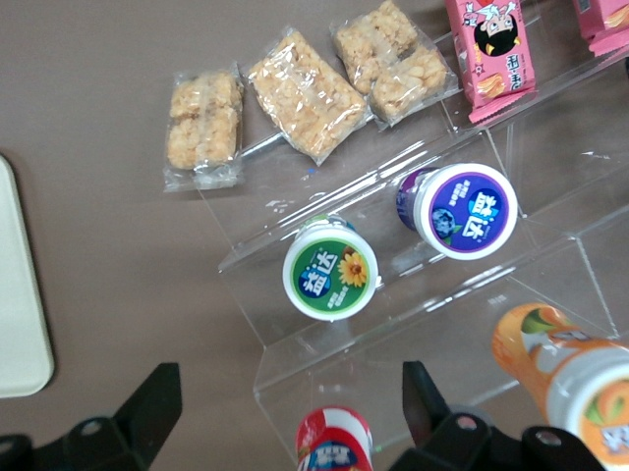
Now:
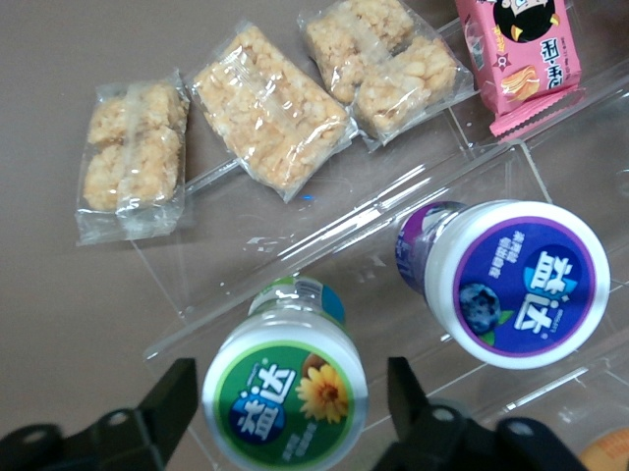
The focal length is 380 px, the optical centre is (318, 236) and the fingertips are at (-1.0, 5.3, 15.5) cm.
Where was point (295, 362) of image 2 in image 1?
[338, 250]
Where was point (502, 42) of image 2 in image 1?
[479, 55]
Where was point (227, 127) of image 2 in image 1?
[275, 108]
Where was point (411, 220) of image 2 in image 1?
[408, 179]
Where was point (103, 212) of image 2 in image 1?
[184, 168]
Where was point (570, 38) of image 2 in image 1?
[528, 54]
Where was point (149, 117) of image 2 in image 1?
[217, 98]
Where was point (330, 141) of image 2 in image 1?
[352, 122]
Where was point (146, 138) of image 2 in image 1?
[215, 115]
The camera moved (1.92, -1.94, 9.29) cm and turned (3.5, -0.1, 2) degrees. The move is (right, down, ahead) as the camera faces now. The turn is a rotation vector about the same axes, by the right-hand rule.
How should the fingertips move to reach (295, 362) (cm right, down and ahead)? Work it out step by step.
Same point in image 1: (338, 250)
Lens distortion: small
Corrected for the turn = (338, 250) rotated by (-3.5, 0.1, -2) degrees = (340, 273)
Disparity in y = 273 − 362 = -89 px
Pixels from centre = 273 − 236 = 37 px
Depth = (focal length × move down − pixels from centre × move ahead) / disparity = (380 × (-1.94) − 37 × 9.29) / (-89) = (-737.2 − 343.73) / (-89) = -1080.93 / (-89) = 12.1 cm
Right of the camera = (x − centre x) × depth / focal length = (295 − 318) × 12.1 / 380 = -0.7 cm
Down from the camera = (y − centre y) × depth / focal length = (362 − 236) × 12.1 / 380 = 4.0 cm
Offset = (right, down, depth) − fingertips = (-0.7, 4.0, 12.1) − (-1.0, 5.3, 15.5) = (0.3, -1.3, -3.4) cm
Between the fingers? maybe
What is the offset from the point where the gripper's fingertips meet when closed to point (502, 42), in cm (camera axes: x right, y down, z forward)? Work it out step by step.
Same point in image 1: (479, 55)
Lens distortion: small
Corrected for the turn = (479, 55) rotated by (-3.5, 0.1, -2) degrees = (470, 77)
Disparity in y = 77 − 42 = 35 px
Pixels from centre = 77 − 236 = -159 px
Depth = (focal length × move down − pixels from centre × move ahead) / disparity = (380 × (-1.94) − (-159) × 9.29) / 35 = (-737.2 − (-1477.11)) / 35 = 739.91 / 35 = 21.1 cm
Right of the camera ≈ 10.4 cm
Down from the camera ≈ -10.9 cm
Offset = (right, down, depth) − fingertips = (10.4, -10.9, 21.1) − (-1.0, 5.3, 15.5) = (11.4, -16.2, 5.6) cm
Between the fingers? no
